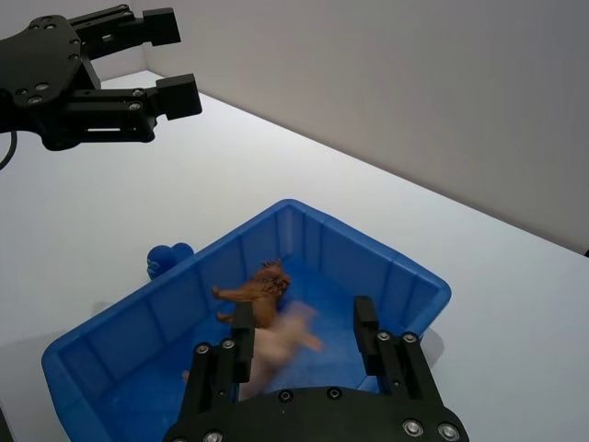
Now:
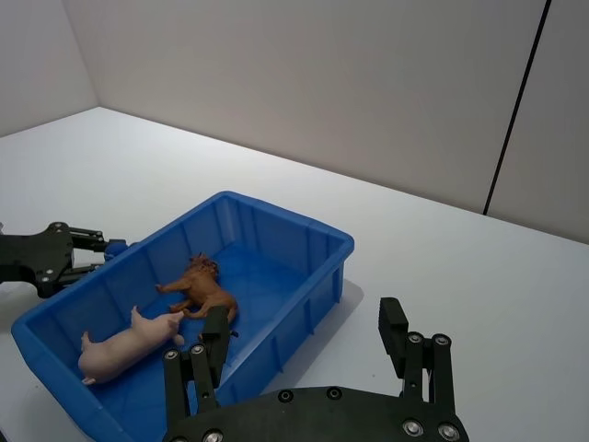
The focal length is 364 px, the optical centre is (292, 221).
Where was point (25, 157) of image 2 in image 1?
hidden
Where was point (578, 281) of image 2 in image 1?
out of view
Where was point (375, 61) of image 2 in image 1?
[484, 56]
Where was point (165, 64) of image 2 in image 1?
[224, 34]
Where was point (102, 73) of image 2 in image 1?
hidden
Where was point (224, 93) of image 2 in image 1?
[287, 73]
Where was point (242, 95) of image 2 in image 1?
[309, 77]
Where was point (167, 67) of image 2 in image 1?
[226, 37]
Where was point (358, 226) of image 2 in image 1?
[435, 253]
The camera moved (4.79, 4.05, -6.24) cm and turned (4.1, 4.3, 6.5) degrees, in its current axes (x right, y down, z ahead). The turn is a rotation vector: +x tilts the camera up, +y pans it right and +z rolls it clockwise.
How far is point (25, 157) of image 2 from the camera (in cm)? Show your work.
Same point in image 1: hidden, so can't triangulate
Estimated depth ≈ 71.6 cm
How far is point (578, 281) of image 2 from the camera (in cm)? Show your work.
Same point in image 1: out of view, so can't triangulate
Estimated depth ≈ 37.3 cm
